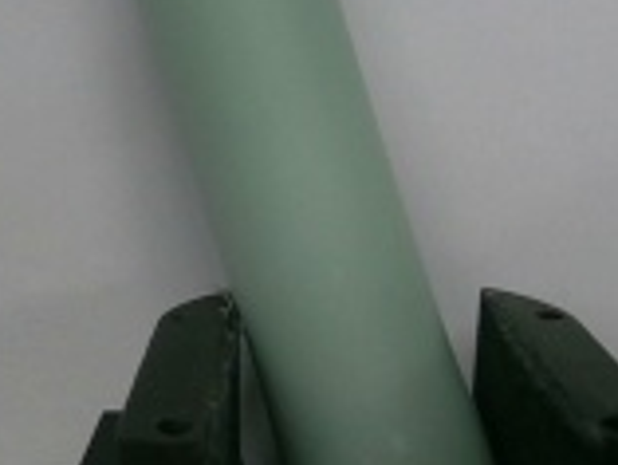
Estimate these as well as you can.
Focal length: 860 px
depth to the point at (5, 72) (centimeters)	12
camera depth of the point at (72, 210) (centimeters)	12
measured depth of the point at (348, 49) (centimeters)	11
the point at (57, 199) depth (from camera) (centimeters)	12
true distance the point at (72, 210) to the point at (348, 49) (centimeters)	4
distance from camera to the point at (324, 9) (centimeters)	10
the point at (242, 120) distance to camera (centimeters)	10
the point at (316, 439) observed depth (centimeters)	9
